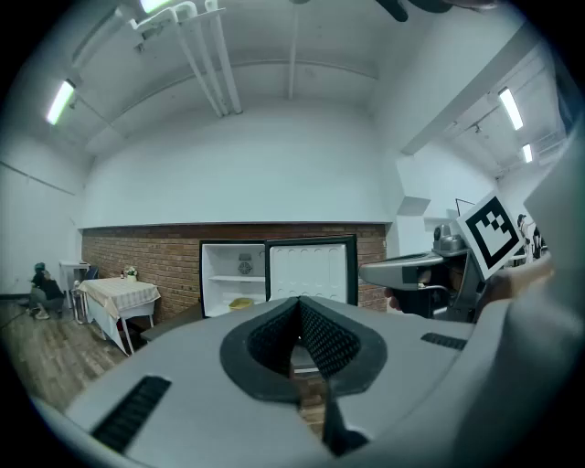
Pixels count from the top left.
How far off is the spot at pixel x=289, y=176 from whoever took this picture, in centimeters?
Close to 125.3 centimeters.

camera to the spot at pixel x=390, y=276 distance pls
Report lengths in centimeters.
About 14.8 centimeters.

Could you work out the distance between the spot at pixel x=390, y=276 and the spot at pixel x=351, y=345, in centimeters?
Roughly 13.1 centimeters in a straight line.

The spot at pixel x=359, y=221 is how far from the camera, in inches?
It's 49.0 inches away.

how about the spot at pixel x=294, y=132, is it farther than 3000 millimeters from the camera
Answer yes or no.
No.

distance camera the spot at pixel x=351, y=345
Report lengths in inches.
Close to 2.1 inches.

